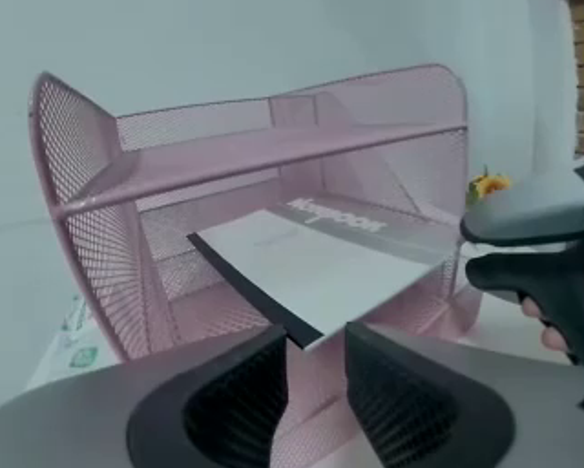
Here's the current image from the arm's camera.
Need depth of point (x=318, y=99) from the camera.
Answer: Roughly 299 mm.
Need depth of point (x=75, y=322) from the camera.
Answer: Roughly 317 mm.
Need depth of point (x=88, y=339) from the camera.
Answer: Roughly 290 mm.
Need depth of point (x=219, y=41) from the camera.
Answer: Roughly 396 mm.
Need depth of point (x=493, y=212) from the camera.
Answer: Roughly 125 mm.
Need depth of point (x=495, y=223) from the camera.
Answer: Roughly 122 mm.
